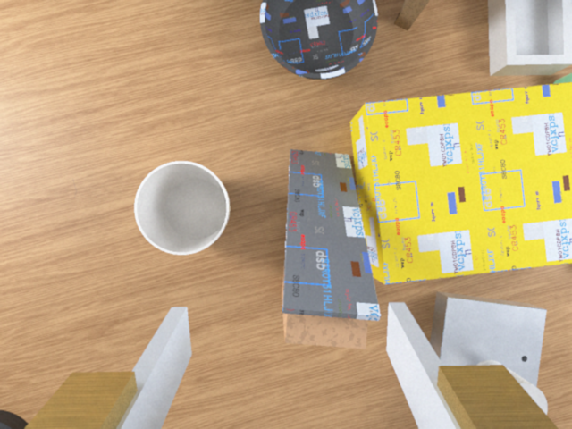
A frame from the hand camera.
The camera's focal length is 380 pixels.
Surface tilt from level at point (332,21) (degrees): 0 degrees
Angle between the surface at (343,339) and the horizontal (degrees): 0 degrees
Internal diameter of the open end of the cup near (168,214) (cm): 7.6 cm
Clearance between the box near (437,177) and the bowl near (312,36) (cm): 4.0 cm
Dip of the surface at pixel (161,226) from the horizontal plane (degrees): 80 degrees
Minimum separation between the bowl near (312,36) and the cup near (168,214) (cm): 12.1 cm
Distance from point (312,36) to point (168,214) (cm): 23.0 cm
